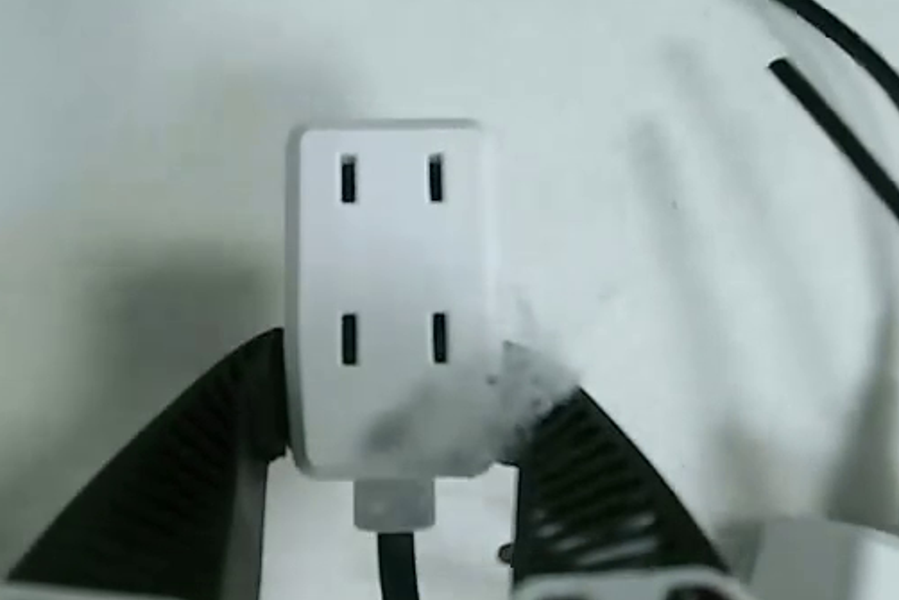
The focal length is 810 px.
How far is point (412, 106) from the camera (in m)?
0.185
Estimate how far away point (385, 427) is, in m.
0.112
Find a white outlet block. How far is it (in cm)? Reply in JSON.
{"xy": [389, 335], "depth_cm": 11.3}
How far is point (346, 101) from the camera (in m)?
0.184
